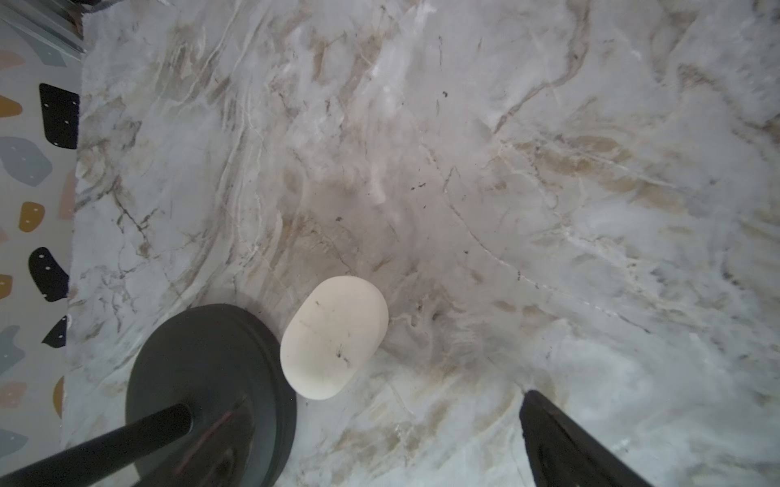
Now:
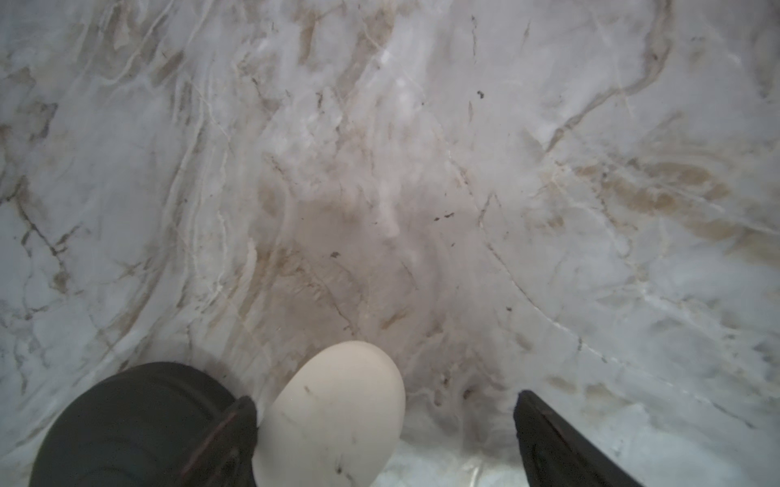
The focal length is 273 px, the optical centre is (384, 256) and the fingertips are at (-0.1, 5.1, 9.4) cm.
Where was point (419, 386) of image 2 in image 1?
[400, 312]
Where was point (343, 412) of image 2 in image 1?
[340, 317]
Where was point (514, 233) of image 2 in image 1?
[470, 196]
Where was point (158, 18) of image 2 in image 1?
[212, 54]
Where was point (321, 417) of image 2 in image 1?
[326, 320]
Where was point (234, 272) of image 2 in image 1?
[266, 236]
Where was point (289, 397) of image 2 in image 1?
[304, 309]
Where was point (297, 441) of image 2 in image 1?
[309, 336]
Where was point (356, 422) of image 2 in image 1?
[350, 322]
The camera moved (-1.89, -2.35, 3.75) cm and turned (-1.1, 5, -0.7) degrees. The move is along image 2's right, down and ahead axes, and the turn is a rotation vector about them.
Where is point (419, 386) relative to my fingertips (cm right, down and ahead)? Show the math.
Match in image 1: (400, 312)
Lens distortion: small
With the camera's turn undone = (400, 312) rotated by (1.1, -5, 0.7) degrees = (375, 307)
Disparity in y = 307 - 386 = -79 px
Pixels from centre = 307 - 256 = 51 px
Depth = (focal length * move down - pixels from centre * move ahead) / disparity = (273 * (-2.35) - 51 * 3.75) / (-79) = (-641.55 - 191.25) / (-79) = -832.8 / (-79) = 10.5 cm
Right of the camera: about 1.4 cm
Down from the camera: about 4.7 cm
Offset = (right, down, depth) - fingertips = (1.4, 4.7, 10.5) - (-0.1, 5.1, 9.4) = (1.5, -0.4, 1.1) cm
If I closed now, would that point be between the fingertips? maybe
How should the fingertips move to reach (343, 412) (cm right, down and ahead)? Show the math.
Match in image 1: (340, 317)
Lens distortion: small
With the camera's turn undone = (340, 317) rotated by (1.1, -5, 0.7) degrees = (315, 312)
Disparity in y = 312 - 412 = -100 px
Pixels from centre = 312 - 256 = 56 px
Depth = (focal length * move down - pixels from centre * move ahead) / disparity = (273 * (-2.35) - 56 * 3.75) / (-100) = (-641.55 - 210) / (-100) = -851.55 / (-100) = 8.5 cm
Right of the camera: about -1.3 cm
Down from the camera: about 4.5 cm
Offset = (right, down, depth) - fingertips = (-1.3, 4.5, 8.5) - (-0.1, 5.1, 9.4) = (-1.2, -0.6, -0.9) cm
If I closed now, would that point be between the fingertips? yes
